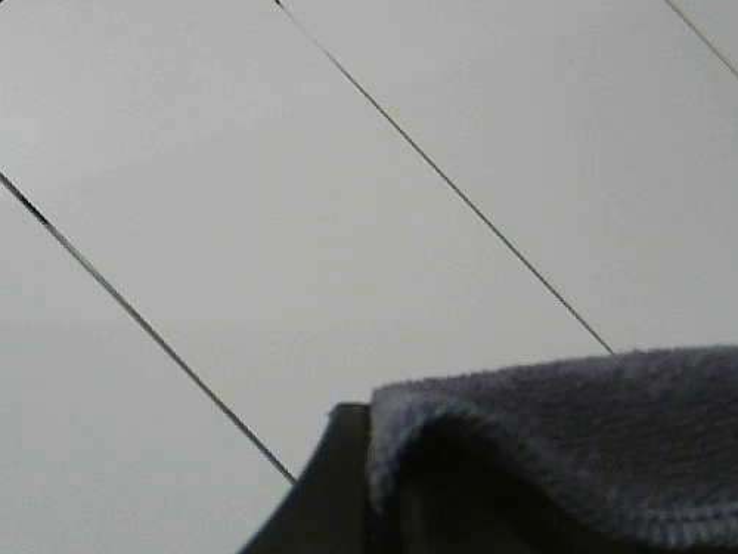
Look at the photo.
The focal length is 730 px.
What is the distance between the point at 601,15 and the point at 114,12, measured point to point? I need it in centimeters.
59.0 cm.
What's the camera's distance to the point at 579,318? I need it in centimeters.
88.3 cm.
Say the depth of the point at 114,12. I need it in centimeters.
83.7 cm.
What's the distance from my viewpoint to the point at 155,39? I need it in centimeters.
83.8 cm.
